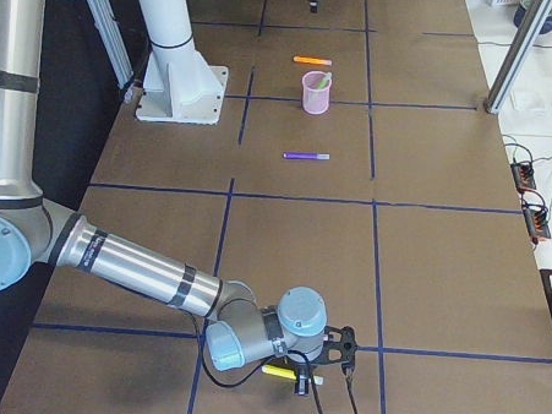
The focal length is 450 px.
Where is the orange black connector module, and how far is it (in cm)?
(523, 173), 138.5 cm
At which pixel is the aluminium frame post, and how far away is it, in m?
(526, 44), 1.232 m
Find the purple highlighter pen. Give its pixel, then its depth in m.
(298, 156), 1.331 m
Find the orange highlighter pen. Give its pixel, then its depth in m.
(302, 59), 1.587 m
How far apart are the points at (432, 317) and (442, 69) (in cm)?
92.4
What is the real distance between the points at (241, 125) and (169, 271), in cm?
72.2
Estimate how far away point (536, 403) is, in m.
0.942
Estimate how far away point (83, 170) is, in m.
1.429
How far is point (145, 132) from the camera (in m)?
1.392
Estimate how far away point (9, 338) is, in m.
1.115
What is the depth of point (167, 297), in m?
0.794
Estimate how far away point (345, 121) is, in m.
1.419
